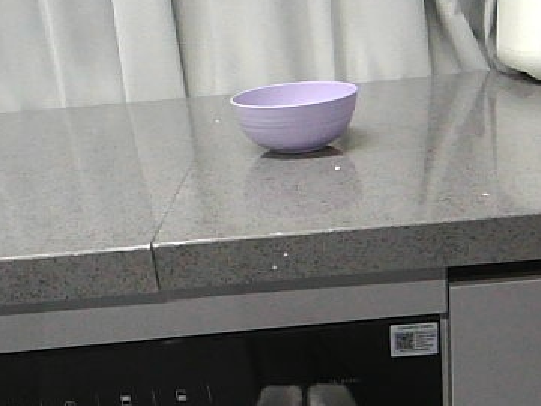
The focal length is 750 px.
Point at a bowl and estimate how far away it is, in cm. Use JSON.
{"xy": [284, 116], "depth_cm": 72.8}
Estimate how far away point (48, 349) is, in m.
0.618
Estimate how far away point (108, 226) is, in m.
0.615
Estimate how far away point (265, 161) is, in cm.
76.2
